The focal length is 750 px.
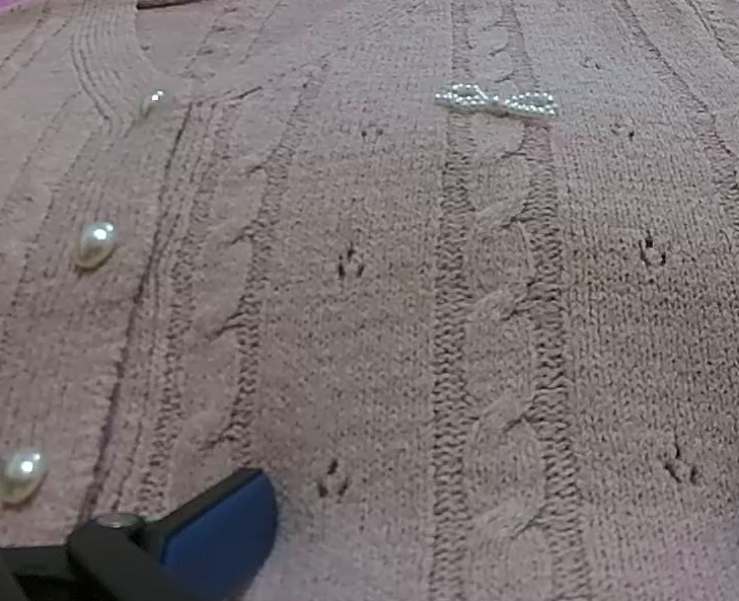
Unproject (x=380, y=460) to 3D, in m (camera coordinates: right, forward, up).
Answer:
(0.002, 0.138, -0.030)

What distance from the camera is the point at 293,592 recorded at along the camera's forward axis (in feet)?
0.40

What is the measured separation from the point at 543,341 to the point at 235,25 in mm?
222

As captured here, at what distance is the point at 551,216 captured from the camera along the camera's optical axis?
0.565 ft

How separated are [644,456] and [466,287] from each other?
5.5cm

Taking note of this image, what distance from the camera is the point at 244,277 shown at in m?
0.18

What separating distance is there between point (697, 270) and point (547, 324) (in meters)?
0.04

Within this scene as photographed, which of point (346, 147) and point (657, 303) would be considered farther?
point (346, 147)

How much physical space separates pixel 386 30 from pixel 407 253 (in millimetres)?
133

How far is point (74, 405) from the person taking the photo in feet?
0.52

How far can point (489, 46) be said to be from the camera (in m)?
0.25

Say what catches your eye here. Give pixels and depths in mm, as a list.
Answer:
- pearl buttons (94, 246): 187 mm

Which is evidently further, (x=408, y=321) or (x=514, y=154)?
(x=514, y=154)

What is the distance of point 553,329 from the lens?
0.500 feet

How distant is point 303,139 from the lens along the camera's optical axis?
211 millimetres

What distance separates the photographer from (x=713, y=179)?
0.17 metres

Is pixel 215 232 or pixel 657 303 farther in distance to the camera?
pixel 215 232

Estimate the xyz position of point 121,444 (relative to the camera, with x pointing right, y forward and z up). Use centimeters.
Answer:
(-5.2, 14.9, -2.9)
